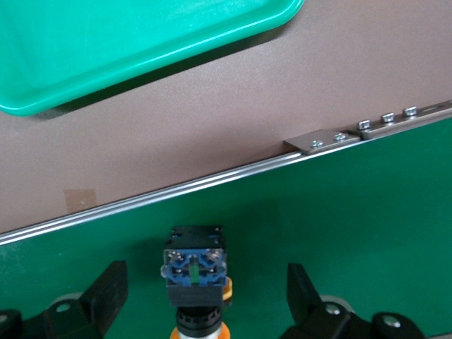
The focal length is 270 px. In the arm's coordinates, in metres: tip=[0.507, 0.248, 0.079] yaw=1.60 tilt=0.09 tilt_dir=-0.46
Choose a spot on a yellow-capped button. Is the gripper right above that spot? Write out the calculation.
Yellow-capped button: at (196, 270)
Spot straight below the gripper: (209, 270)
Offset right in the image ≈ -0.006 m
Offset up in the image ≈ 0.009 m
Image right, in the arm's axes = (cos(yaw), sin(yaw)) = (cos(1.60), sin(1.60)) = (-0.029, 1.000)
Image up, in the arm's axes = (-sin(yaw), cos(yaw)) = (-1.000, -0.029)
Move = offset right × image right + offset up × image up = -0.006 × (-0.029, 1.000) + 0.009 × (-1.000, -0.029) = (-0.009, -0.006) m
Goal = tip + move = (0.507, 0.248) + (-0.009, -0.006) = (0.498, 0.242) m
Length of the move = √((-0.009)² + (-0.006)²) = 0.011 m
Lined up (within 0.02 m)? 0.011 < 0.02, so yes
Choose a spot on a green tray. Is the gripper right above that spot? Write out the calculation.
Green tray: at (141, 42)
Spot straight below the gripper: (209, 270)
Offset right in the image ≈ -0.058 m
Offset up in the image ≈ 0.149 m
Image right, in the arm's axes = (cos(yaw), sin(yaw)) = (cos(1.60), sin(1.60)) = (-0.029, 1.000)
Image up, in the arm's axes = (-sin(yaw), cos(yaw)) = (-1.000, -0.029)
Move = offset right × image right + offset up × image up = -0.058 × (-0.029, 1.000) + 0.149 × (-1.000, -0.029) = (-0.147, -0.062) m
Goal = tip + move = (0.507, 0.248) + (-0.147, -0.062) = (0.360, 0.186) m
Length of the move = √((-0.147)² + (-0.062)²) = 0.160 m
Lined up (within 0.02 m)? 0.160 ≥ 0.02, so no
